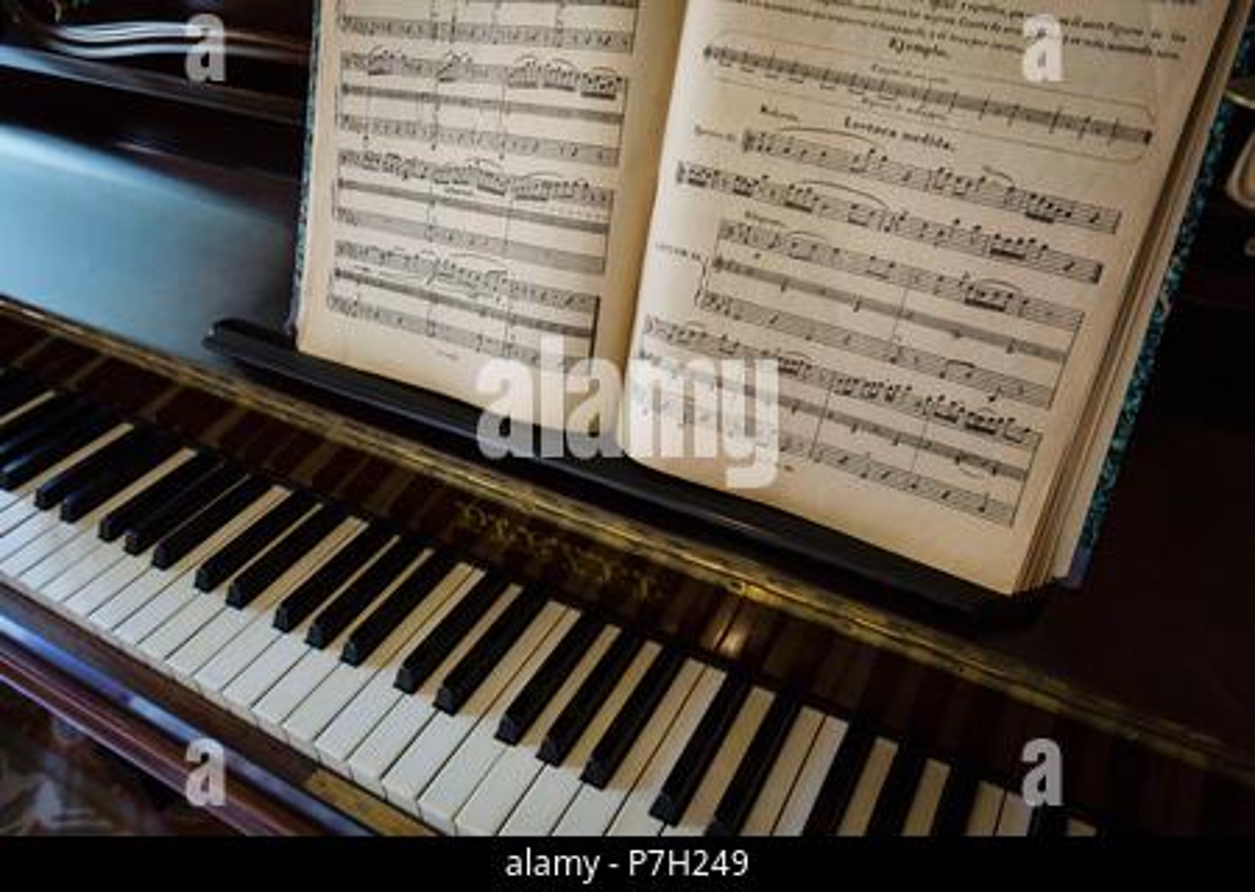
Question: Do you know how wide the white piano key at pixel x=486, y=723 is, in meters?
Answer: Approximately 0.027 m

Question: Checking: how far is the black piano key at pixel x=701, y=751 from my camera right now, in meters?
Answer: Approximately 0.555 m

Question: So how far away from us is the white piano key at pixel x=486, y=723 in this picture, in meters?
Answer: Approximately 0.575 m

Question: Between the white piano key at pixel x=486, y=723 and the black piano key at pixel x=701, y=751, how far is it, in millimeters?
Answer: Approximately 115 mm

